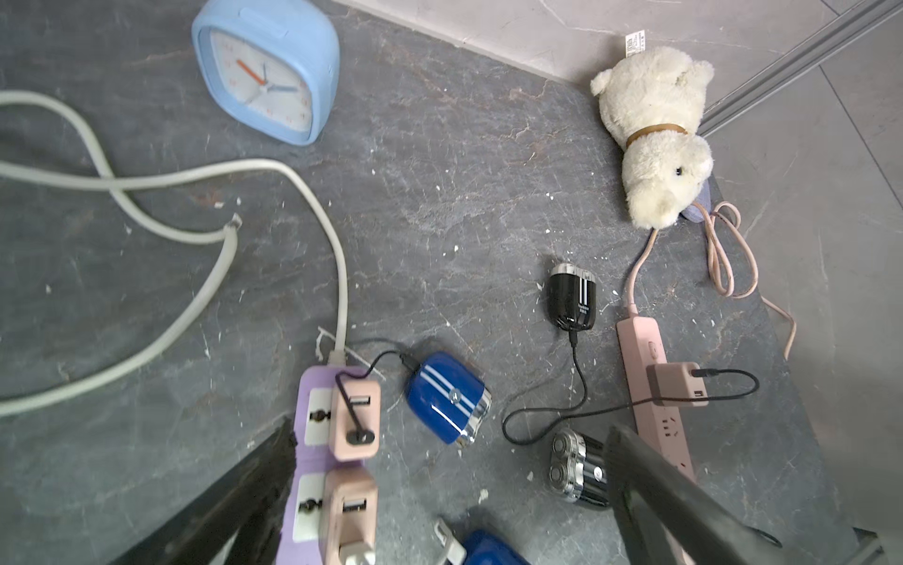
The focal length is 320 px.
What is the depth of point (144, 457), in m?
0.201
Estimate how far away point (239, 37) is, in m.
0.218
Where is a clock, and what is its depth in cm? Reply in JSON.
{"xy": [266, 68], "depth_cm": 24.6}
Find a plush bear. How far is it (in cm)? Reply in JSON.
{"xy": [655, 98], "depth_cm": 46.1}
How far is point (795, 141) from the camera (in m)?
0.586
